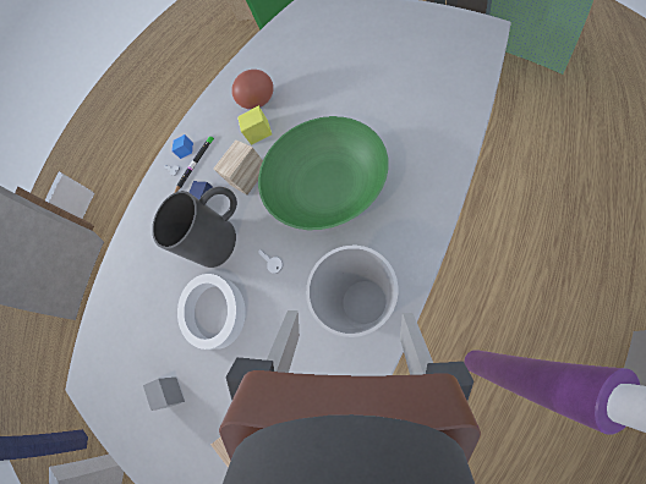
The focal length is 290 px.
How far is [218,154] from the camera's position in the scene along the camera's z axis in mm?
480

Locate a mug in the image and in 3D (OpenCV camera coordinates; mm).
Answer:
(204, 232), at (-146, -12, 344)

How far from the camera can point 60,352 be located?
1.582 m

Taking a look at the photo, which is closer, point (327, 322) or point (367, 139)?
point (327, 322)

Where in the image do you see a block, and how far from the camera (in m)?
[240,166], 0.390 m

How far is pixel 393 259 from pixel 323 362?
15.0 cm

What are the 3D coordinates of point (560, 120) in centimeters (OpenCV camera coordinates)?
(129.9, -70.0, 115.1)

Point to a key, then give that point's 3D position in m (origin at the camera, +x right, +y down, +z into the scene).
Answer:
[272,263], at (-0.067, 0.028, 0.382)

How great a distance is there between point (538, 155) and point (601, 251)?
56.2 cm

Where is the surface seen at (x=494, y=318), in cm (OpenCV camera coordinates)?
(67.2, 29.9, 98.8)

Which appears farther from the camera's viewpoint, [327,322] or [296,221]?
[296,221]

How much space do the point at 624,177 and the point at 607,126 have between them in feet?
1.200

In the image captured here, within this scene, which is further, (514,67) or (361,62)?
(514,67)

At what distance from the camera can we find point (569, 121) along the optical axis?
3.724 ft

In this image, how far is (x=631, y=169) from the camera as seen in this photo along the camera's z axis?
0.949m

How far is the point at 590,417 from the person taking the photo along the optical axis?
0.678 feet

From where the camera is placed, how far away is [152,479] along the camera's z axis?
1.073 ft

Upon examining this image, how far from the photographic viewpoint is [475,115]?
38.0cm

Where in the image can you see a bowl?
(323, 172)

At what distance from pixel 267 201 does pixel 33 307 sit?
2122 millimetres

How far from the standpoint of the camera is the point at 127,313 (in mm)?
432

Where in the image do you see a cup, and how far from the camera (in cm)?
[351,291], 34.3 cm
